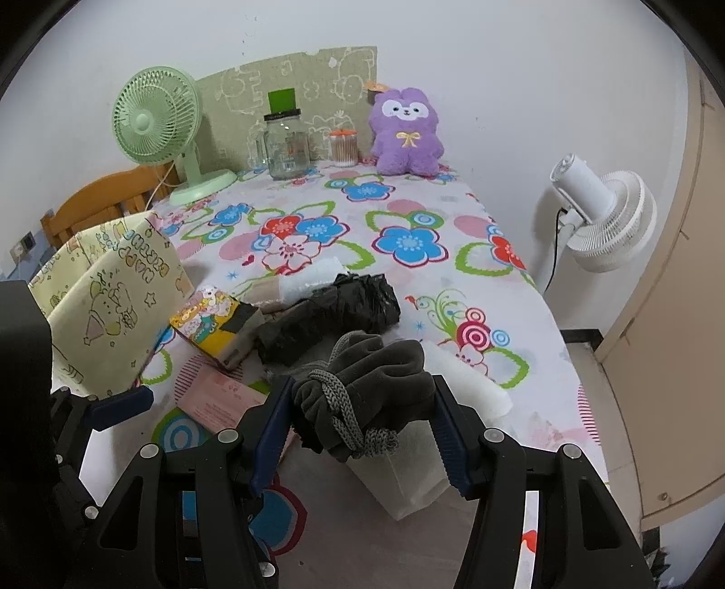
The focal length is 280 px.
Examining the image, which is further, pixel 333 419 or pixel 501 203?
pixel 501 203

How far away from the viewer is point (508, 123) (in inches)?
19.21

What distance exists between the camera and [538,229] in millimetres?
678

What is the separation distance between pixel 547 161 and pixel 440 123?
30.8 centimetres

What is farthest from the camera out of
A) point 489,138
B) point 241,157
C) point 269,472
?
point 241,157

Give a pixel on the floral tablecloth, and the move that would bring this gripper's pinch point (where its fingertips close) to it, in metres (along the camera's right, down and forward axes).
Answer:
(408, 204), offset (0.067, -0.189, 0.248)

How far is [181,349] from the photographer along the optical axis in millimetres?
202

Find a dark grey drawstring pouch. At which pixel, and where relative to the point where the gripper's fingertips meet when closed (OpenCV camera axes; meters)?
[375, 380], offset (0.004, -0.011, -0.030)

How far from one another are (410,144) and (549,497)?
530 millimetres

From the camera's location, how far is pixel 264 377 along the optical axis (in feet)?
0.60

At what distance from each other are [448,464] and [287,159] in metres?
0.54

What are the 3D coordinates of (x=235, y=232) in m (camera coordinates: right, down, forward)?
(-0.173, -0.108, 0.348)

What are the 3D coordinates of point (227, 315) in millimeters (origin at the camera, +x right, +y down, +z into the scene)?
(-101, 4, 195)

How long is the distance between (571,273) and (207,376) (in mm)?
1072

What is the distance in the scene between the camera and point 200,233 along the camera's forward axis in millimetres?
361

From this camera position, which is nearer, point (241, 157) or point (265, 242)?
point (265, 242)

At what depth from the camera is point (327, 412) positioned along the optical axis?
96 mm

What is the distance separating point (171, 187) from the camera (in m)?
0.60

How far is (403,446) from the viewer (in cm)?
12.2
